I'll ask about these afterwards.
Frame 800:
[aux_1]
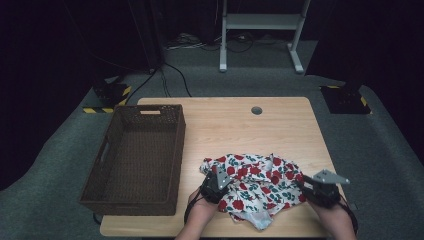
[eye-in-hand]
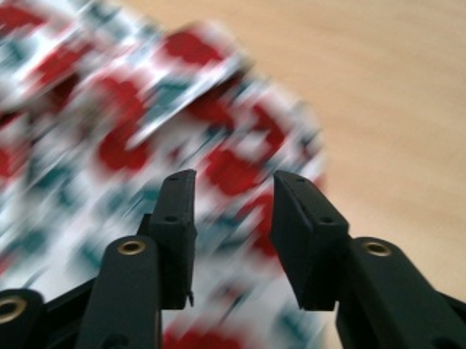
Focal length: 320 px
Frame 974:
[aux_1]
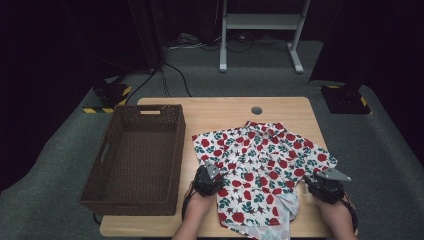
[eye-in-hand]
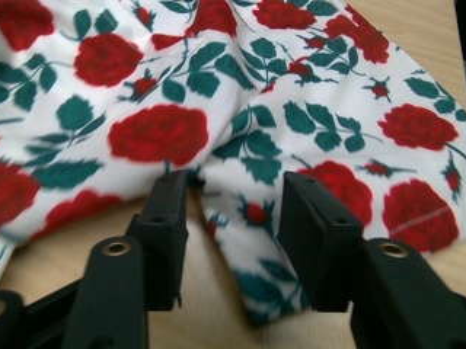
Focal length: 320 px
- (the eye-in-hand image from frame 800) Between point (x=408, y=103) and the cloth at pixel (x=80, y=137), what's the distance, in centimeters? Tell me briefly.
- It's about 21.2 centimetres.
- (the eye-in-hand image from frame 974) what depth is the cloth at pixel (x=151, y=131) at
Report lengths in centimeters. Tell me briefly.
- I'd estimate 11.8 centimetres.
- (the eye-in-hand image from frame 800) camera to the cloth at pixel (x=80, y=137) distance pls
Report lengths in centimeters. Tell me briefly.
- 17.3 centimetres.
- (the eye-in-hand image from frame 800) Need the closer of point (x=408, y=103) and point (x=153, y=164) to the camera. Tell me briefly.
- Point (x=153, y=164) is closer.
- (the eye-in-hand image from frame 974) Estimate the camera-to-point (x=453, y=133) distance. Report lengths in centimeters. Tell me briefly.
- It's roughly 16.7 centimetres from the lens.
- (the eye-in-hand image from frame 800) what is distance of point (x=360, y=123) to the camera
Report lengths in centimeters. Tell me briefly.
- The depth is 20.7 centimetres.
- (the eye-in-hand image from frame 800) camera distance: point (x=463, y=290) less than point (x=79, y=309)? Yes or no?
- no
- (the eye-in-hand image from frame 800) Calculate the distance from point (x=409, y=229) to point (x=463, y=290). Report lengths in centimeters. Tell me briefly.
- It comes to 3.4 centimetres.
